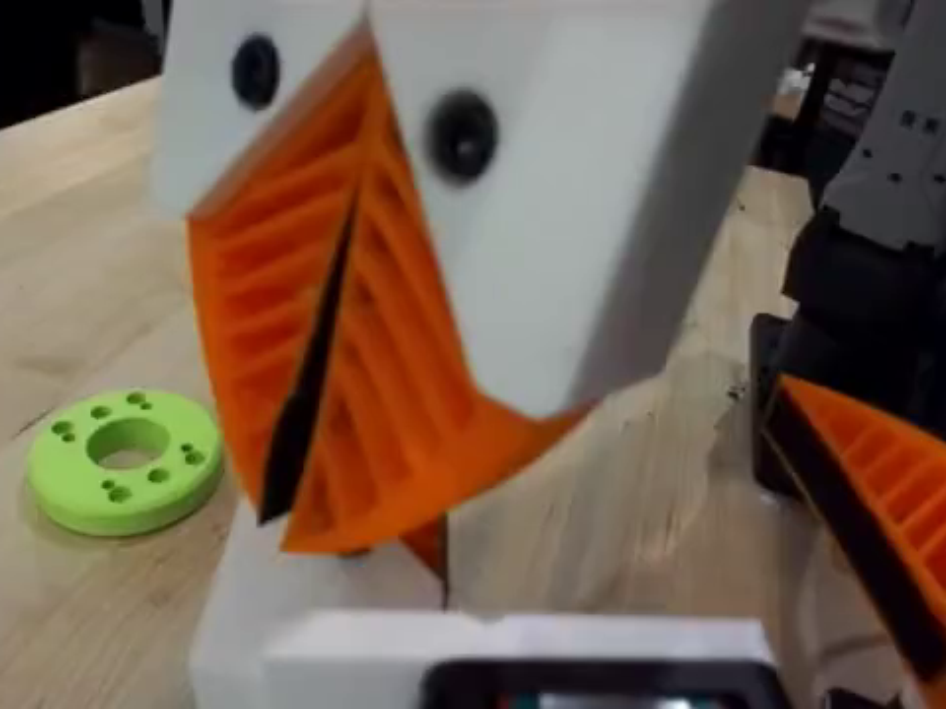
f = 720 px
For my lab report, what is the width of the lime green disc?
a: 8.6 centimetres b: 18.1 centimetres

a: 8.6 centimetres

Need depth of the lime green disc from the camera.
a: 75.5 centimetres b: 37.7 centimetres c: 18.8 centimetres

b: 37.7 centimetres

